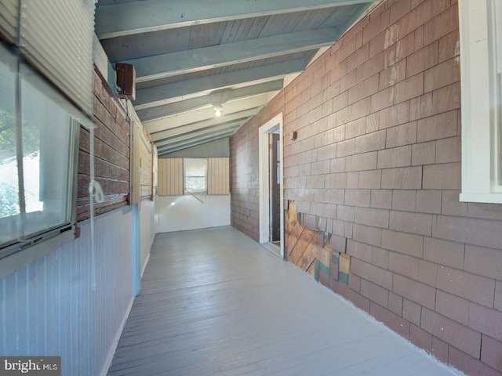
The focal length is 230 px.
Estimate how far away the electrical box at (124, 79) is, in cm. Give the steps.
Edges: (124, 62), (125, 98)
Real size ≈ 28.6 cm
Apparent size = √((125 - 124)² + (98 - 62)²) = 36 px
Distance from the camera = focal length · real size / apparent size = 230 · 28.6 / 36 = 182.7 cm
